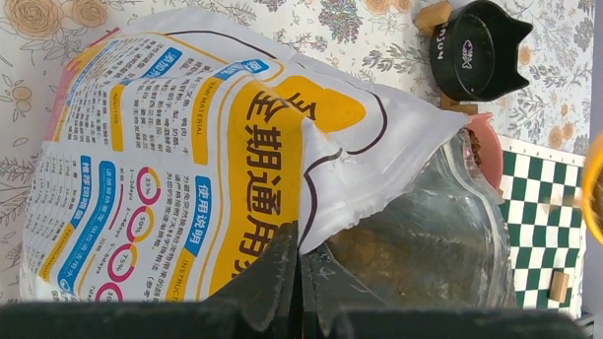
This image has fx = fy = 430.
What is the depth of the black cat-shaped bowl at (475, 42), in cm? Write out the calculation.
True size: about 12.6 cm
Edges: (481, 0), (481, 101)
Size in the image = 101 - 0 = 101 px
Distance from the camera = focal length * true size / size in the image = 430 * 12.6 / 101 = 53.6 cm
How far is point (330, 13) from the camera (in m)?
0.48
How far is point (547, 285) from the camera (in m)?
0.74
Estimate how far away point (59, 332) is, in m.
0.03
